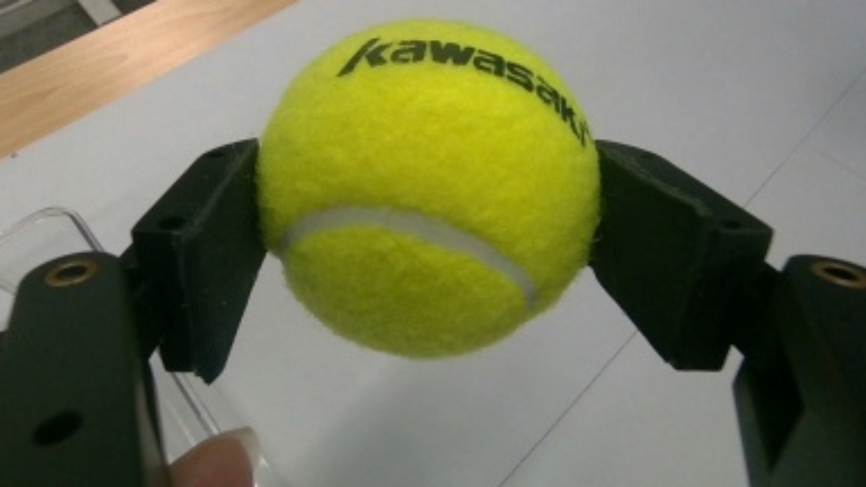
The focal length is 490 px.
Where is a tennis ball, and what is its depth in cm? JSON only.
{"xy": [427, 165], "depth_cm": 8.1}
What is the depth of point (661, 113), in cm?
29.6
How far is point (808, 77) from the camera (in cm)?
31.4
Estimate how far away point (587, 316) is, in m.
0.230
